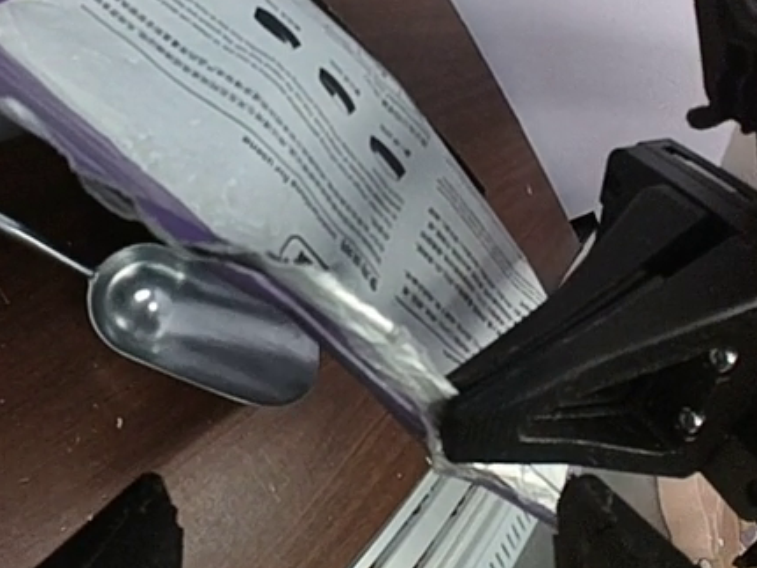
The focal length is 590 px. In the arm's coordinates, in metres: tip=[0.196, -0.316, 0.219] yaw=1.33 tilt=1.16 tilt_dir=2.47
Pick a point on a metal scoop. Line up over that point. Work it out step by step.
Metal scoop: at (158, 308)
Going straight down, the gripper lands at: (55, 496)
Offset right in the picture ≈ 0.025 m
Offset up in the picture ≈ 0.094 m
Picture right, in the arm's axes = (cos(yaw), sin(yaw)) = (cos(1.33), sin(1.33)) = (0.238, 0.971)
Picture up, in the arm's axes = (-sin(yaw), cos(yaw)) = (-0.971, 0.238)
Move = offset right × picture right + offset up × picture up = 0.025 × (0.238, 0.971) + 0.094 × (-0.971, 0.238) = (-0.085, 0.047) m
Goal = tip + move = (0.196, -0.316) + (-0.085, 0.047) = (0.111, -0.269) m
Distance to move = √((-0.085)² + 0.047²) = 0.097 m
Lined up already (within 0.02 m)? 0.097 ≥ 0.02, so no
